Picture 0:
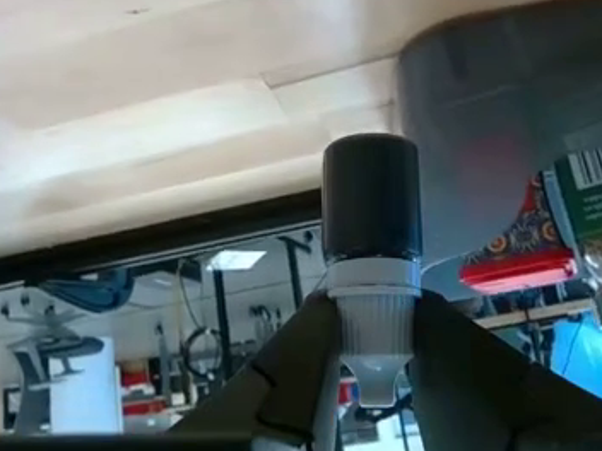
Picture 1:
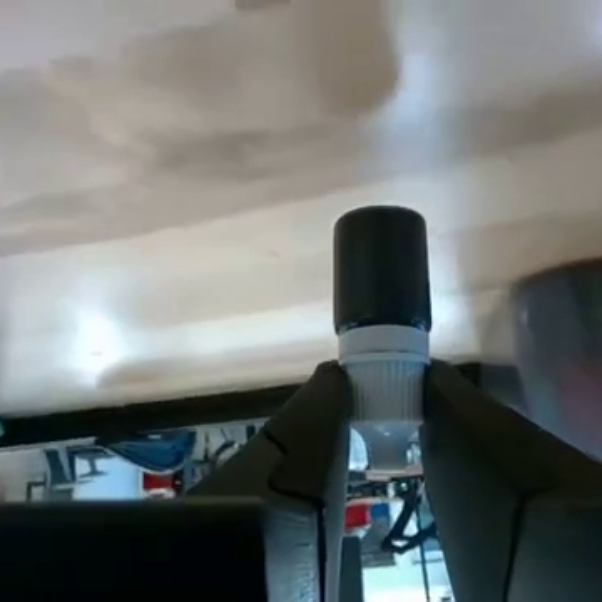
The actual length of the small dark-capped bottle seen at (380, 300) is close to 4.9 centimeters.
